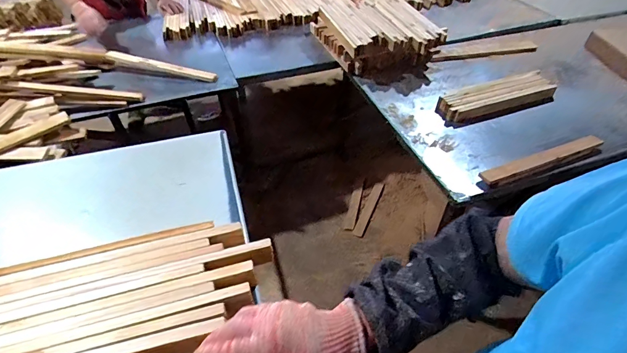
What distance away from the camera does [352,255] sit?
167.3 centimetres

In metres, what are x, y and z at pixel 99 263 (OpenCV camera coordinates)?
(-0.331, 0.135, 0.548)

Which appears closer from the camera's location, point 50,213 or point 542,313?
point 542,313

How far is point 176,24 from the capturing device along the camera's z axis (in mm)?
1796

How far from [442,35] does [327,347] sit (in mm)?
1693

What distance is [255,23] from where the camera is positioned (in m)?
1.910

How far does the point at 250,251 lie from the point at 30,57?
1.586m

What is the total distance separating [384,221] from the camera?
5.914ft

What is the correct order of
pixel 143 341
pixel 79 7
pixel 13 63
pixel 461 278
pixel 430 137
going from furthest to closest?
pixel 79 7
pixel 13 63
pixel 430 137
pixel 143 341
pixel 461 278

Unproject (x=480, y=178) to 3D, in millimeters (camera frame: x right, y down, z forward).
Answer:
(530, 7, 1129)

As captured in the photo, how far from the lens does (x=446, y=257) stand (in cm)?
41.6

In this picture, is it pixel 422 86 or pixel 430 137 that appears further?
pixel 422 86

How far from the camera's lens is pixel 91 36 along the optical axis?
166.6cm

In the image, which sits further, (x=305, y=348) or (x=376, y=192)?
(x=376, y=192)

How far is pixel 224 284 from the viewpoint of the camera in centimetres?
53.1

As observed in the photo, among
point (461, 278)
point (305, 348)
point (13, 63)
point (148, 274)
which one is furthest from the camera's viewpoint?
point (13, 63)

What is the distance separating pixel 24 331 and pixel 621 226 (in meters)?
0.662

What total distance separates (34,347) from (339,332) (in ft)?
1.316

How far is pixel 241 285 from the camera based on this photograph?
52.7cm

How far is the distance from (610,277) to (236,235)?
49.9 centimetres

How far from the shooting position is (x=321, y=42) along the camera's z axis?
1.738m

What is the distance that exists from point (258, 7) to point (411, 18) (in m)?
0.859

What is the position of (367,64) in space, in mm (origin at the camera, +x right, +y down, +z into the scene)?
(236, -489, 1551)
